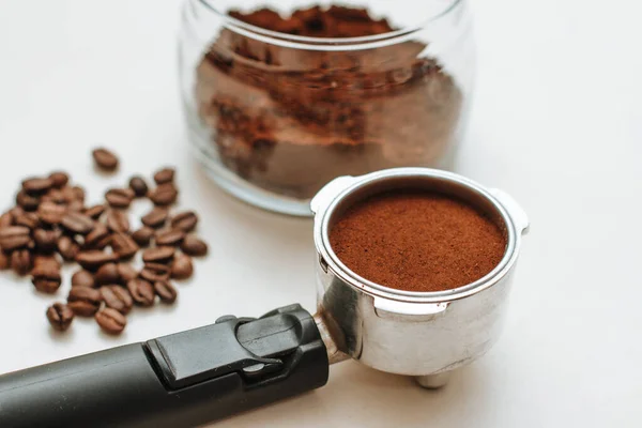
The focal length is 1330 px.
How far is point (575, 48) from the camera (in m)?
0.511
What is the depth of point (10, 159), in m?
0.443
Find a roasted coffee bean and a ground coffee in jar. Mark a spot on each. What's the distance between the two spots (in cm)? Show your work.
Roasted coffee bean: pixel (94, 259), depth: about 39.6 cm
Ground coffee in jar: pixel (323, 102), depth: about 40.1 cm
Difference in the image plane: about 8.3 cm
Depth difference = 40.1 - 39.6 = 0.5 cm
Straight-line distance = sqrt(difference in the image plane^2 + depth difference^2) = sqrt(8.3^2 + 0.5^2) = 8.3 cm
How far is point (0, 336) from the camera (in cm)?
38.1
